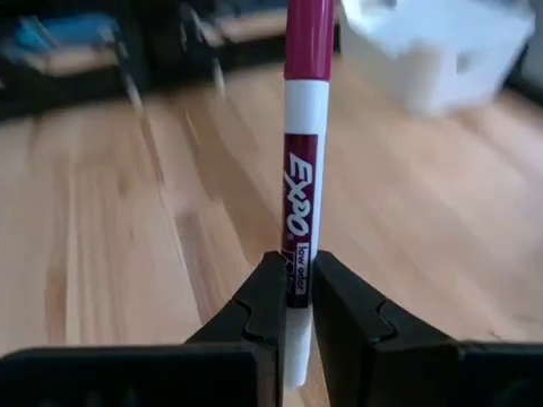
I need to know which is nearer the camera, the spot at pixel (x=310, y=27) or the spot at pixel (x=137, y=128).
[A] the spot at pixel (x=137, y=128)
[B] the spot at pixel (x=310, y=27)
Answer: B
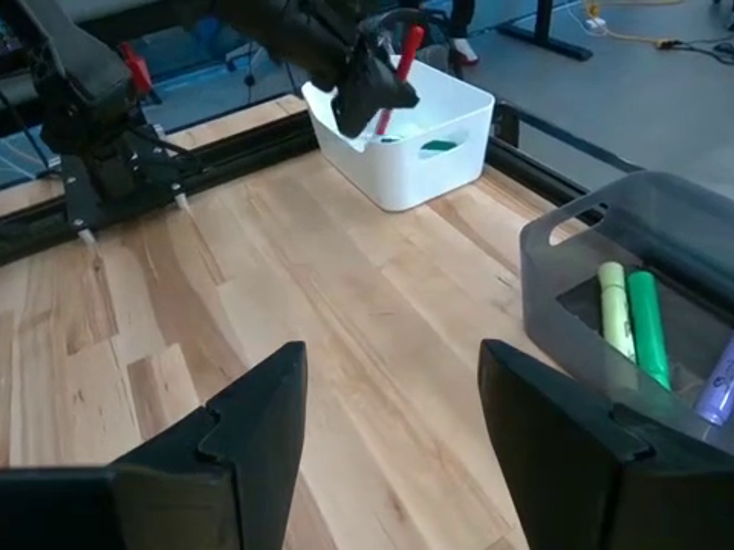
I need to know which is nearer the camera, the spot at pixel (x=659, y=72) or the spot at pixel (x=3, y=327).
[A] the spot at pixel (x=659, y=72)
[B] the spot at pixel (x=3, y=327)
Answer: B
